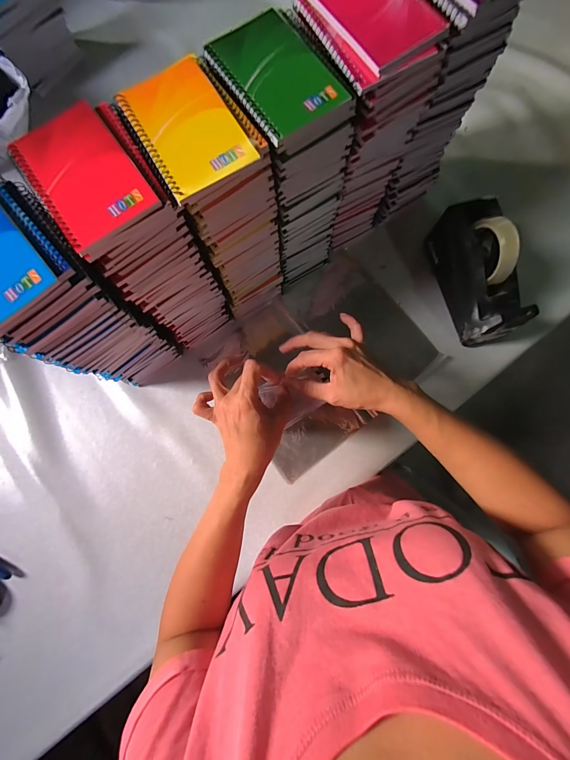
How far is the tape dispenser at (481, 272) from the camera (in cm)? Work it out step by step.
Edges: (455, 204), (507, 334)
Real size ≈ 22.0 cm
Apparent size = sqrt((507 - 455)^2 + (334 - 204)^2) = 140 px
Focal length ≈ 300 px
Distance = focal length * real size / apparent size = 300 * 22.0 / 140 = 47.1 cm
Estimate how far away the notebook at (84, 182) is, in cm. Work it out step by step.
Edges: (44, 123), (124, 241)
Real size ≈ 12.3 cm
Apparent size = sqrt((124 - 44)^2 + (241 - 123)^2) = 143 px
Distance = focal length * real size / apparent size = 300 * 12.3 / 143 = 25.8 cm
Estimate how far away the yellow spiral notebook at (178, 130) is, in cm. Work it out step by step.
Edges: (155, 74), (223, 181)
Real size ≈ 11.4 cm
Apparent size = sqrt((223 - 155)^2 + (181 - 74)^2) = 127 px
Distance = focal length * real size / apparent size = 300 * 11.4 / 127 = 26.9 cm
